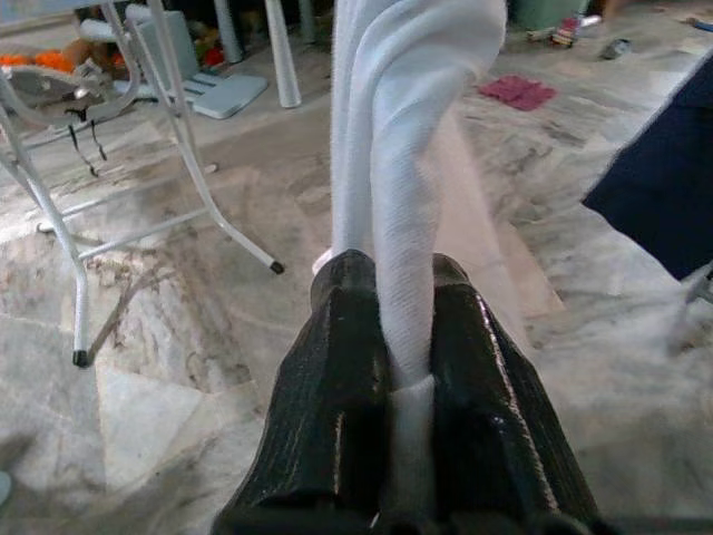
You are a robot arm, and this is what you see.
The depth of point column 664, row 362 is 36 in.
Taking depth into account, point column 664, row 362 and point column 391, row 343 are 43 in apart.
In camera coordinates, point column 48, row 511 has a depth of 32 in.
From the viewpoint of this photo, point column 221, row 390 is 37 in away.
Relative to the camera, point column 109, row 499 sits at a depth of 32 in.
